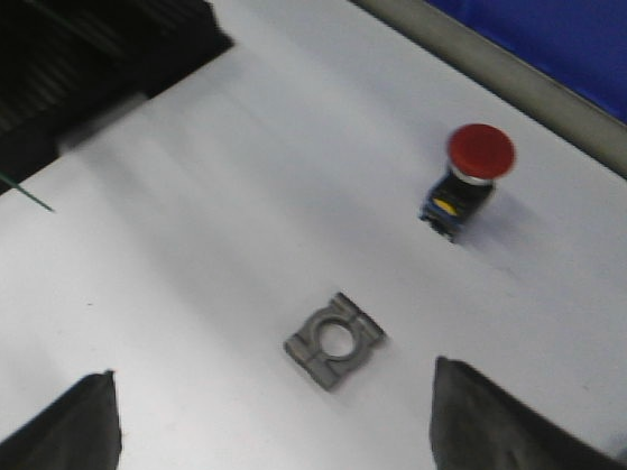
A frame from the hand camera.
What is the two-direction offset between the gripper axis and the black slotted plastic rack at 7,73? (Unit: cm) 18.7 left and 5.5 up
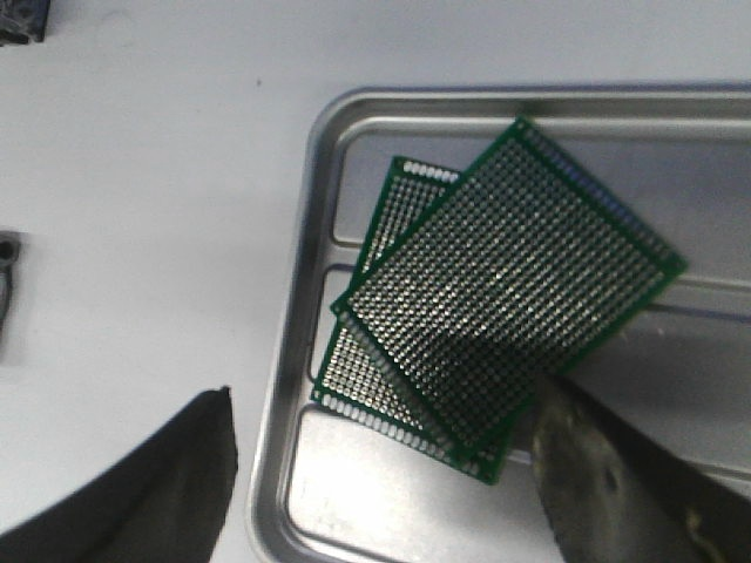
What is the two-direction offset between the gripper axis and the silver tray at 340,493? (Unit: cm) 1.2 left and 5.1 down
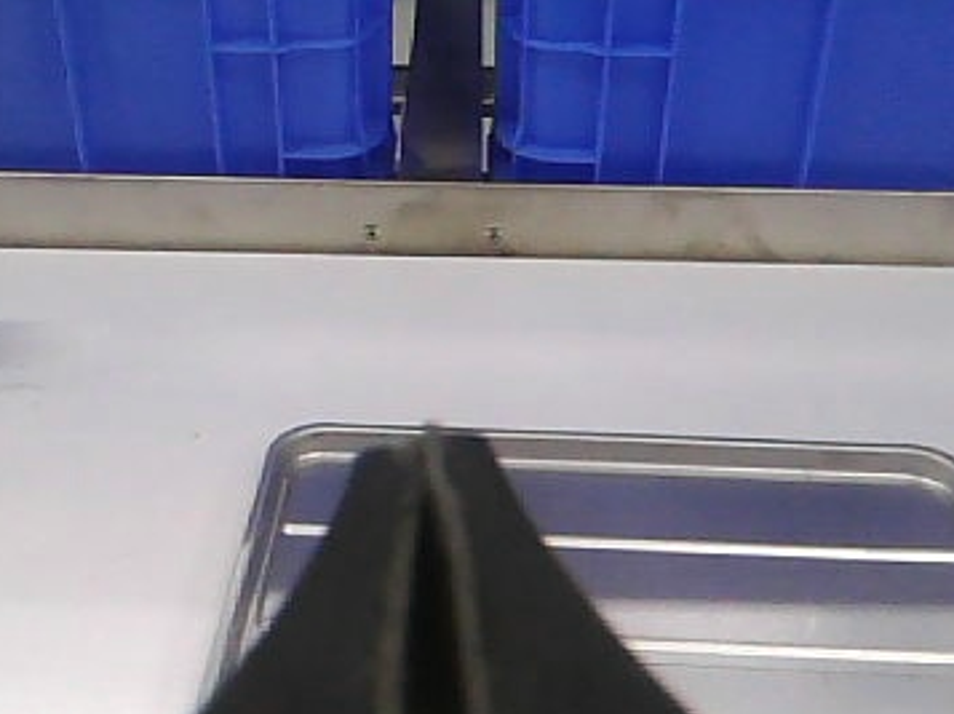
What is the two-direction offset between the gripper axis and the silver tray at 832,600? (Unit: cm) 12.2 right and 17.6 down
